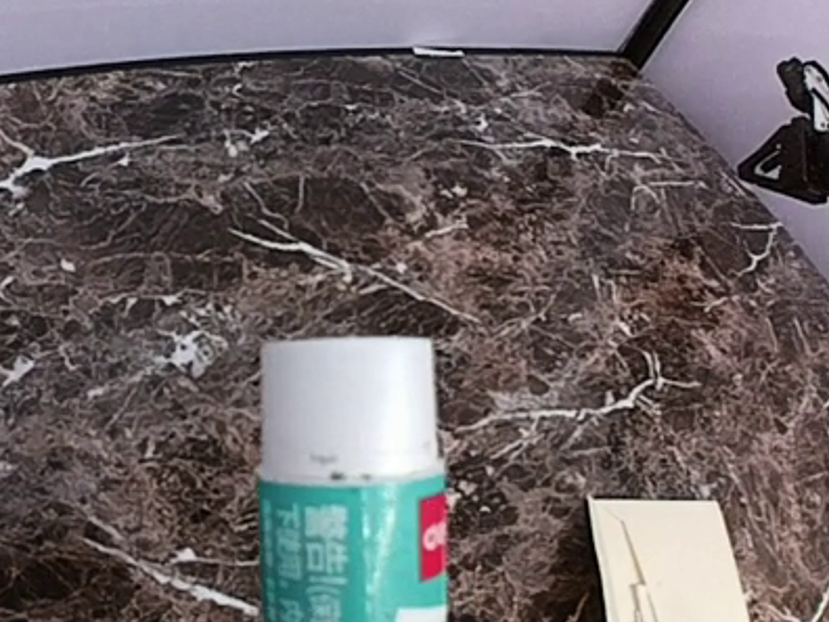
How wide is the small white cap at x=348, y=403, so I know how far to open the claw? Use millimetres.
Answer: 20 millimetres.
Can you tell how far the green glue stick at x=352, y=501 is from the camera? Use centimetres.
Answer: 7.5 centimetres.
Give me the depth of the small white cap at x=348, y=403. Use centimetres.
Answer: 7.8 centimetres.
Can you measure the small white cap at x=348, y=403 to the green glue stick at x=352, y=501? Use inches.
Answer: 0.4 inches.
